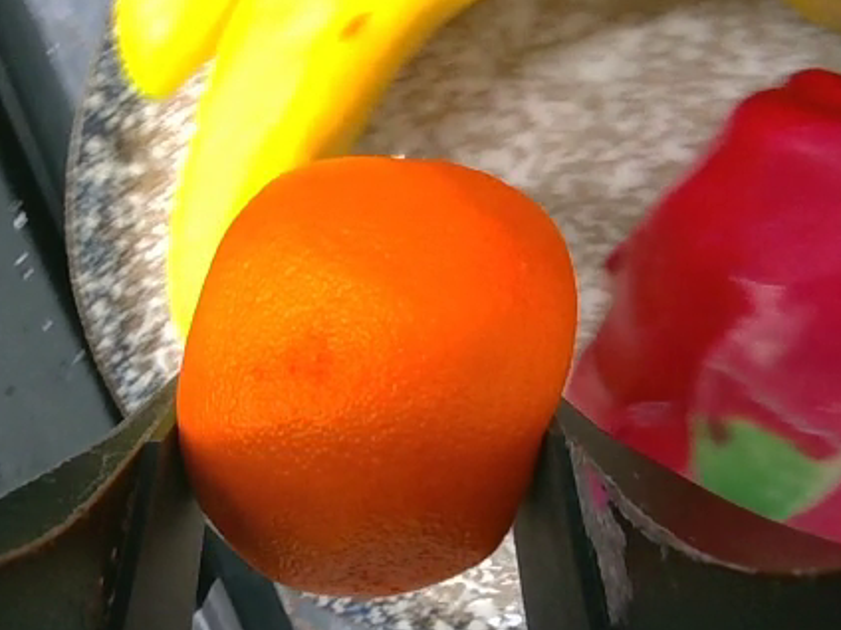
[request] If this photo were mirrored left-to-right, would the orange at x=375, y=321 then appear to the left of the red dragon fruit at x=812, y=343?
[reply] no
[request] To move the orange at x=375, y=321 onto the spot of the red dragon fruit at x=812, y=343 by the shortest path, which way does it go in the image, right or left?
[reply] right
